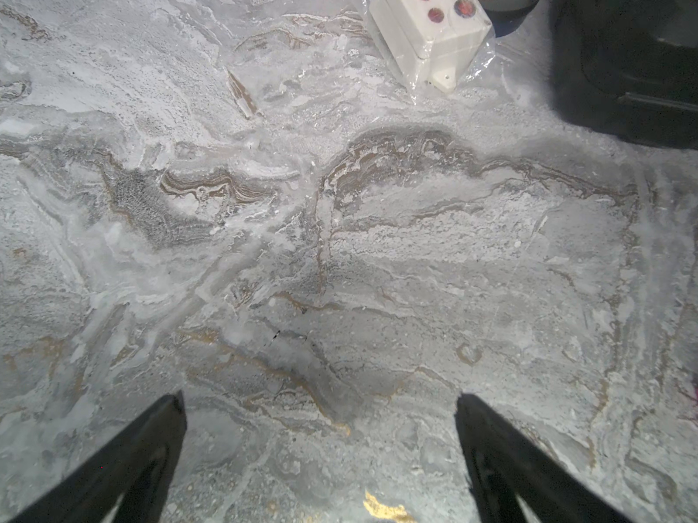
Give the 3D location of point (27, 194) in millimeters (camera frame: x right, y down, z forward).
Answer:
(-239, -46, 192)

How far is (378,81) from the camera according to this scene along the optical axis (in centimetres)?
23.9

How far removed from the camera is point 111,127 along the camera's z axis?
211 mm

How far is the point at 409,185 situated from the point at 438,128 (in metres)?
0.053

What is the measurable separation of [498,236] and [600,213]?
2.90 inches

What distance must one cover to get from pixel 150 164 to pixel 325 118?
0.138 m

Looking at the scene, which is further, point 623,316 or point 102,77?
point 102,77

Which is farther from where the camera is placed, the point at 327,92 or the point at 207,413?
the point at 327,92

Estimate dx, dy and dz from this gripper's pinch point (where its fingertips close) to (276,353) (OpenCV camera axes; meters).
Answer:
(-0.035, 0.006, 0.081)

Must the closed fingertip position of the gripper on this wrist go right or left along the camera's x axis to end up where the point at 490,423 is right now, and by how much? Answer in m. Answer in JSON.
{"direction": "right", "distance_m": 0.048}

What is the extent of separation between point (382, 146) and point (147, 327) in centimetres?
20.1

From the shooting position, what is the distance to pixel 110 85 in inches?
8.70

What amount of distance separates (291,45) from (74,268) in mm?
235

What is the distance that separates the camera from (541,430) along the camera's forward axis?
7.11 inches

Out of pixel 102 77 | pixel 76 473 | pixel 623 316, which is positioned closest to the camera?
pixel 76 473

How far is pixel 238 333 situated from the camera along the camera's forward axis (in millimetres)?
179

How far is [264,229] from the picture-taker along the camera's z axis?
7.81 inches

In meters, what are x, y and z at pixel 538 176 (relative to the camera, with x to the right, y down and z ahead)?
(0.135, -0.058, 0.224)

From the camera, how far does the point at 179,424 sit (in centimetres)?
9.1

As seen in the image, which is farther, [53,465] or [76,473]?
[53,465]

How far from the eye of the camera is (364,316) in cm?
18.9

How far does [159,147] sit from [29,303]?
0.131m

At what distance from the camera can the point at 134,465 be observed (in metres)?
0.069

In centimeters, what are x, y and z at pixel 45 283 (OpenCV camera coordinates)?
(-20.4, 1.4, 17.7)

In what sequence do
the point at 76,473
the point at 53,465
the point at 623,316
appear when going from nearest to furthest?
the point at 76,473
the point at 53,465
the point at 623,316

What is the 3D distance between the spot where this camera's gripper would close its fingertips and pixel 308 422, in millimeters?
85

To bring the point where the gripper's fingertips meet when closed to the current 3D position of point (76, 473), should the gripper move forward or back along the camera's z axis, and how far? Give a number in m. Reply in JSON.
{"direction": "back", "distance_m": 0.038}
